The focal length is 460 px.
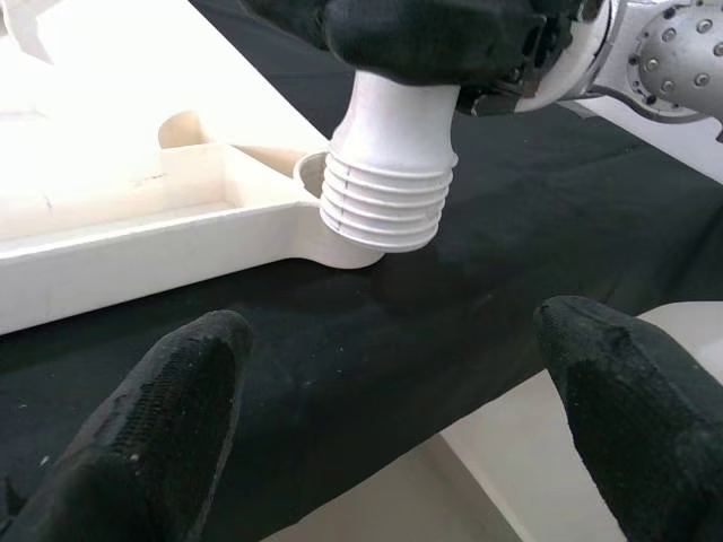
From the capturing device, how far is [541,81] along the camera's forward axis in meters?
0.198

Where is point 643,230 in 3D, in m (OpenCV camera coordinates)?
(0.225, -0.033, 0.369)

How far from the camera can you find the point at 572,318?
8.6cm

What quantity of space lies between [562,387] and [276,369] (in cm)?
13.6

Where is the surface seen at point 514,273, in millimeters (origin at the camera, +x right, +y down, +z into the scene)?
(93, 1, 285)

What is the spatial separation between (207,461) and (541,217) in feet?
1.001

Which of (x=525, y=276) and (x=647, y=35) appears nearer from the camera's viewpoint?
(x=647, y=35)

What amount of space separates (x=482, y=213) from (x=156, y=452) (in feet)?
0.917

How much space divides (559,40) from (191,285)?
190mm

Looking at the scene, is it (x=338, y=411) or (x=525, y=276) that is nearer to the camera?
(x=338, y=411)

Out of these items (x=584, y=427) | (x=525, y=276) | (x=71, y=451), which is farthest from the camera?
(x=525, y=276)

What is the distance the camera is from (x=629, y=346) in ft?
0.236

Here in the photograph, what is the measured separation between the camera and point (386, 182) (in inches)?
6.81

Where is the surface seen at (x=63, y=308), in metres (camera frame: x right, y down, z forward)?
(-0.123, 0.015, 0.186)

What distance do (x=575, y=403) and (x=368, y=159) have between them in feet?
0.379

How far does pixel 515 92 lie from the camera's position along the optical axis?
193 millimetres

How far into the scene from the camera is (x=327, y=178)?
0.190 m

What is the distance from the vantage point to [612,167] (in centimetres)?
42.1

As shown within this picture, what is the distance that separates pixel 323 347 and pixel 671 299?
421 mm

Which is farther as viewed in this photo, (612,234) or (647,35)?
(612,234)

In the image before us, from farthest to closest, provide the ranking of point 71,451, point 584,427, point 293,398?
point 293,398 > point 584,427 > point 71,451

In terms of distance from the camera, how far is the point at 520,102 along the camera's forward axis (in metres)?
0.200

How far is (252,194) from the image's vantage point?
0.773ft
